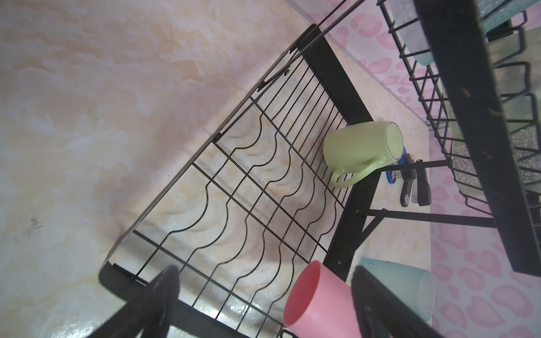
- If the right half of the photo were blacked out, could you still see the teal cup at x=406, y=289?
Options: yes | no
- no
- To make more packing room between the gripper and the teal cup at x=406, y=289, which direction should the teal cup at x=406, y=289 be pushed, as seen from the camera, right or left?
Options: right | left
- right
